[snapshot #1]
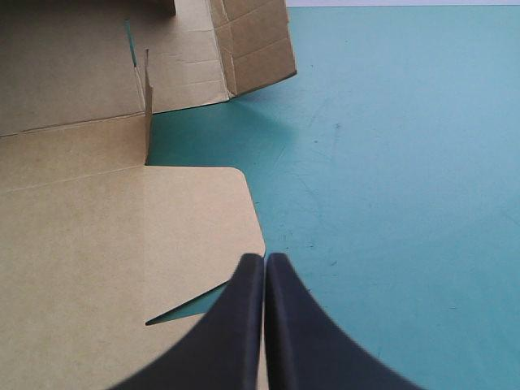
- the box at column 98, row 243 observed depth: 34cm
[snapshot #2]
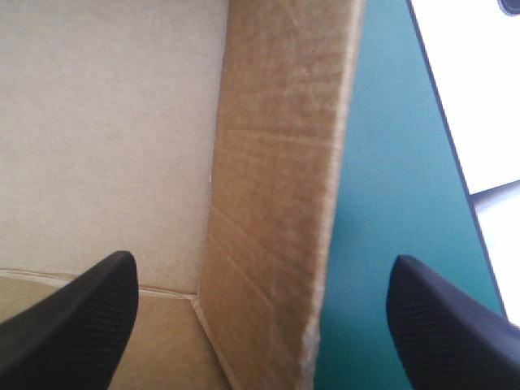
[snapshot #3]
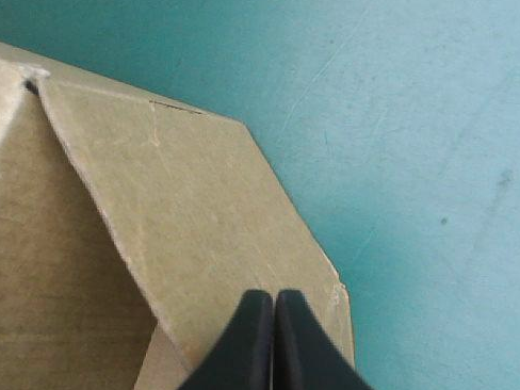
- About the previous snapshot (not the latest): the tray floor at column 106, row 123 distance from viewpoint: 20cm
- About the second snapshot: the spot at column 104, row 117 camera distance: 20cm
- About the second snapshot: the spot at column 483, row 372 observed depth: 7cm
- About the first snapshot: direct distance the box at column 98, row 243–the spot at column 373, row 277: 22cm
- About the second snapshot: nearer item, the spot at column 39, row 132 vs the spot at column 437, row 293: The spot at column 437, row 293
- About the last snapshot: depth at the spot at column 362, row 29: 29cm
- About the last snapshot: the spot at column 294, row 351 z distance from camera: 9cm
